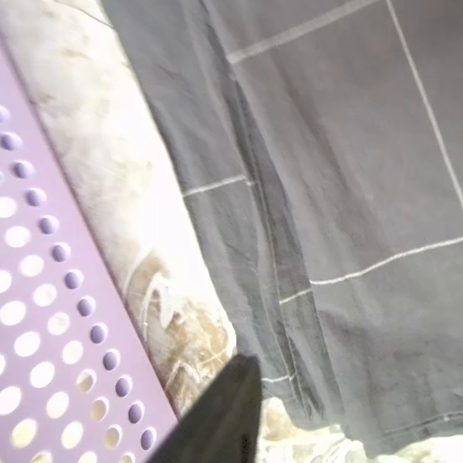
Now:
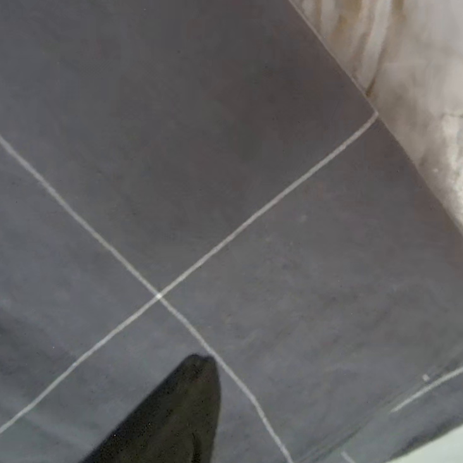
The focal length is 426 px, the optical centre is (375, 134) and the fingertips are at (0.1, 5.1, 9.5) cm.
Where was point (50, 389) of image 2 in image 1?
[372, 268]
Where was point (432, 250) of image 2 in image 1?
out of view
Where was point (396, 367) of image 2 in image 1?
out of view
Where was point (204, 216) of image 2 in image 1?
out of view
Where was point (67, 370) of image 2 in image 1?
[386, 260]
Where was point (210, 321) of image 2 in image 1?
out of view
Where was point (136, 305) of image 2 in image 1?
[454, 235]
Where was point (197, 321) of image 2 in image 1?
out of view
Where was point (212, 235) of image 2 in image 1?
out of view
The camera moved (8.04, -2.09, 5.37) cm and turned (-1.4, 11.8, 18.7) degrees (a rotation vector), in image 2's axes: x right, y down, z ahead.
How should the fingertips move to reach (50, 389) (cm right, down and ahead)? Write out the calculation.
In image 1: (372, 268)
Lens distortion: small
Corrected for the turn = (372, 268) rotated by (1.4, -11.8, -18.7) degrees = (327, 266)
Disparity in x = 327 - 50 = 277 px
Pixels from centre = 327 - 375 = -48 px
Depth = (focal length × move right - pixels from centre × move ahead) / disparity = (426 × 8.04 - (-48) × 5.37) / 277 = (3425.04 - (-257.76)) / 277 = 3682.8 / 277 = 13.3 cm
Right of the camera ≈ -10.2 cm
Down from the camera ≈ 7.4 cm
From the fingertips = (right, down, depth) - fingertips = (-10.2, 7.4, 13.3) - (0.1, 5.1, 9.5) = (-10.3, 2.3, 3.8) cm
If I closed now, would that point be between the fingertips? no
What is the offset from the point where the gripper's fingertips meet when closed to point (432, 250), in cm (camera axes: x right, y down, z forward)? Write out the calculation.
In image 1: out of view, so can't triangulate
Depth ≈ 12.6 cm
Right of the camera ≈ 1.7 cm
Down from the camera ≈ 3.2 cm
From the fingertips = (right, down, depth) - fingertips = (1.7, 3.2, 12.6) - (0.1, 5.1, 9.5) = (1.6, -1.9, 3.1) cm
If I closed now, would that point be between the fingertips? no
